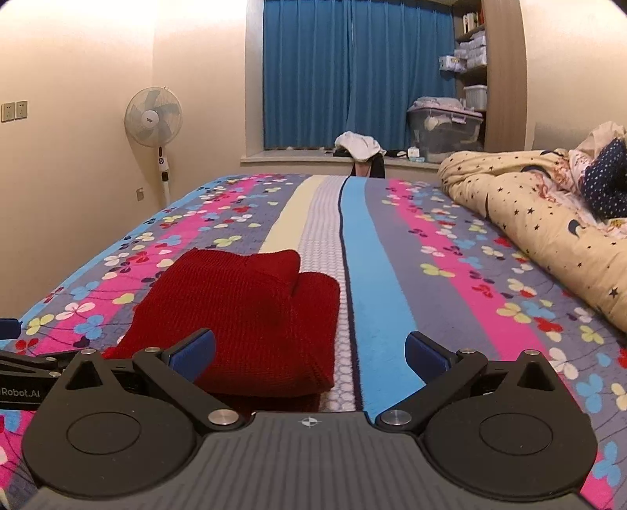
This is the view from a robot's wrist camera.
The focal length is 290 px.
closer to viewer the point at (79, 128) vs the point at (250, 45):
the point at (79, 128)
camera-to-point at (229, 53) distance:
1.73 m
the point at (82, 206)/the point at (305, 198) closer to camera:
the point at (305, 198)
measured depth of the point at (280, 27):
2.13 m
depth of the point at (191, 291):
0.35 m
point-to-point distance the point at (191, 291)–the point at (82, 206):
1.62 m
